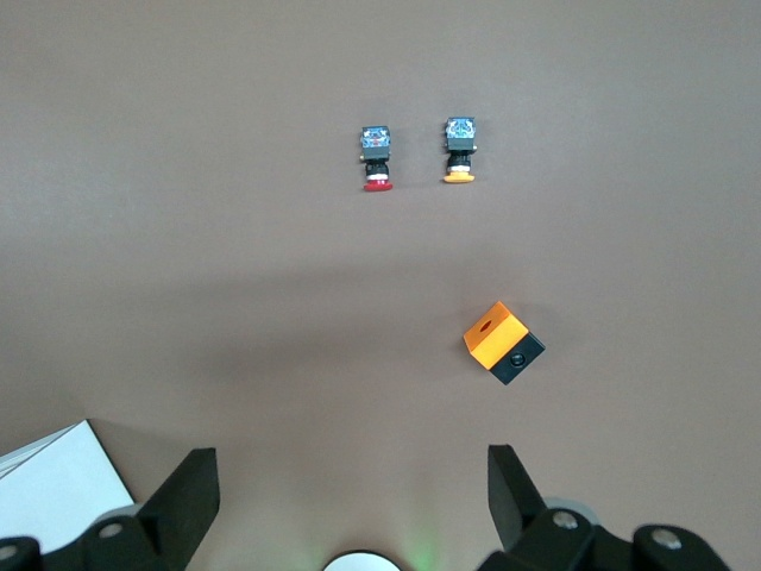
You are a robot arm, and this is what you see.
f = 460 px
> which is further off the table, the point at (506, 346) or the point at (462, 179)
the point at (506, 346)
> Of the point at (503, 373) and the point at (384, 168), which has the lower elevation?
the point at (384, 168)
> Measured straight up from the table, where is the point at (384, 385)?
0 millimetres
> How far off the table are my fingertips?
482 millimetres
